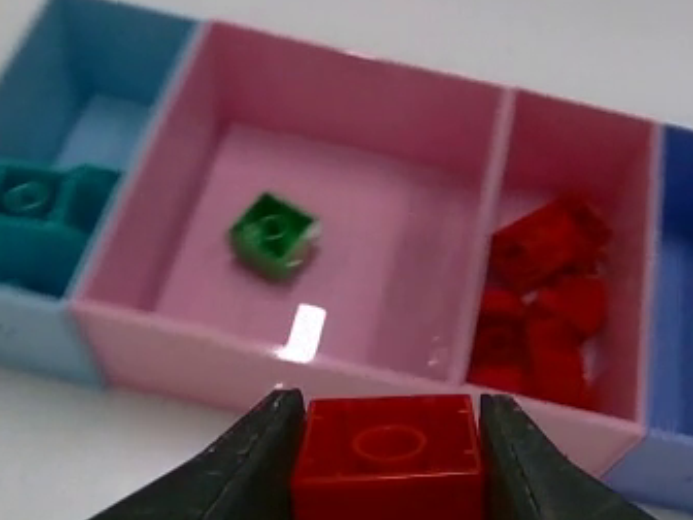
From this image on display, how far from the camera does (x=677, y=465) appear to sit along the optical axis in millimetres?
311

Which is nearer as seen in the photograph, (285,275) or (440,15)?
(285,275)

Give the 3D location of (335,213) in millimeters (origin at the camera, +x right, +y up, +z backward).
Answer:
(-5, 24, -426)

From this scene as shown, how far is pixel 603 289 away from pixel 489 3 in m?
0.227

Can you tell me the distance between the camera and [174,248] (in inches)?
15.99

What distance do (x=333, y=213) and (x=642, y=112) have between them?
20.8 cm

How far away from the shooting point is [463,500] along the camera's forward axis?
12.6 centimetres

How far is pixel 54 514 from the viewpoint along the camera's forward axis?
13.36 inches

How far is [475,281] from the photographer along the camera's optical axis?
0.331 metres

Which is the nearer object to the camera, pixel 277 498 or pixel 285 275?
pixel 277 498

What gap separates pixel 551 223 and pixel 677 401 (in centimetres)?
10.8

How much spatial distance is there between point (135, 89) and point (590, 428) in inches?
11.73

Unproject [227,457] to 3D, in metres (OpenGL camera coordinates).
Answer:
(-0.016, -0.027, -0.111)

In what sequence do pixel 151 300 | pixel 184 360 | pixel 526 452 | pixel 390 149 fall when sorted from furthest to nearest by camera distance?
pixel 390 149 > pixel 151 300 > pixel 184 360 > pixel 526 452

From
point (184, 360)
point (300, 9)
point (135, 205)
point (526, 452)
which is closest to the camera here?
point (526, 452)

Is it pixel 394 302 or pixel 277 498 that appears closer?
pixel 277 498

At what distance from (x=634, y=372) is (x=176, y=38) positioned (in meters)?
0.268

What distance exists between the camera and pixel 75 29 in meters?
0.421

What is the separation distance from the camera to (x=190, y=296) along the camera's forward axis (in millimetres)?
395

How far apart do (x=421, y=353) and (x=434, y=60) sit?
0.202 m

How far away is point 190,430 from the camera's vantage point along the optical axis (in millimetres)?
363

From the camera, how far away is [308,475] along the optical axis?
0.422 ft

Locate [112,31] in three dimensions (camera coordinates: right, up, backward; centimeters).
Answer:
(-11.4, 11.2, -41.8)
